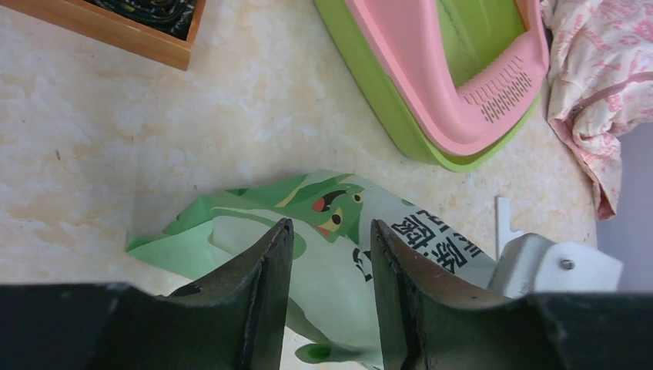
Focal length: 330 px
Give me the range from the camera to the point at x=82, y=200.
~279 millimetres
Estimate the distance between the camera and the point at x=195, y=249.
~299 millimetres
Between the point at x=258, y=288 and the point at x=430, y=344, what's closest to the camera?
the point at x=430, y=344
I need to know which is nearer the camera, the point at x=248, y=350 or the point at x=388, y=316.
the point at x=248, y=350
